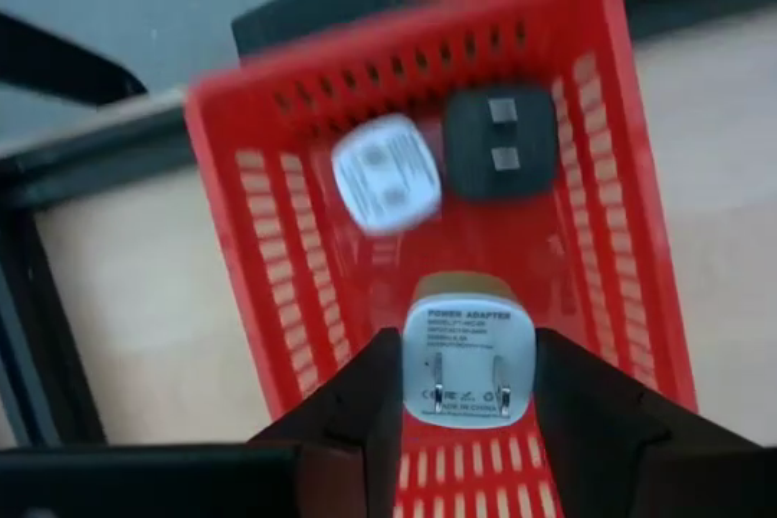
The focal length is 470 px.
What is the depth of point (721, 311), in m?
0.159
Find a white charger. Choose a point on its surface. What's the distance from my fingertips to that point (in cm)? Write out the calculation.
Where the fingertips would meet: at (465, 345), depth ~ 11.0 cm
White charger: at (468, 364), depth ~ 9.4 cm
Ahead = object depth - fingertip depth = 9.4 - 11.0 = -1.6 cm
Right of the fingertips ~ -0.1 cm
Down from the fingertips ~ 0.1 cm
Distance = sqrt(ahead**2 + right**2 + down**2) = sqrt((-1.6)**2 + (-0.1)**2 + 0.1**2) = 1.6 cm
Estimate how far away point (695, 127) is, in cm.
15.0
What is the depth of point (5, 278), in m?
0.182
